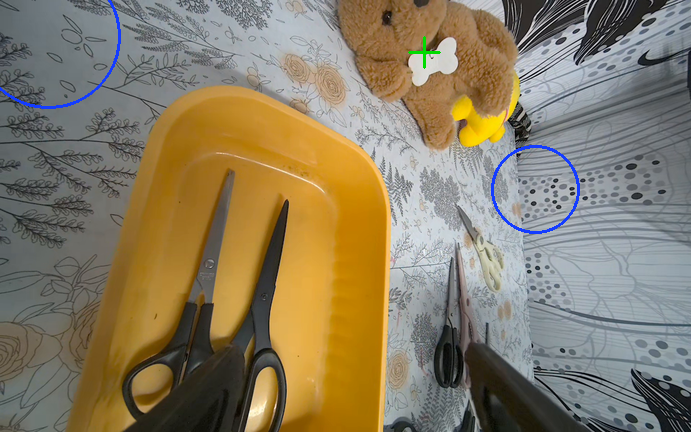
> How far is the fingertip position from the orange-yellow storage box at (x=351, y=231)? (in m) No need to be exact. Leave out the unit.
0.14
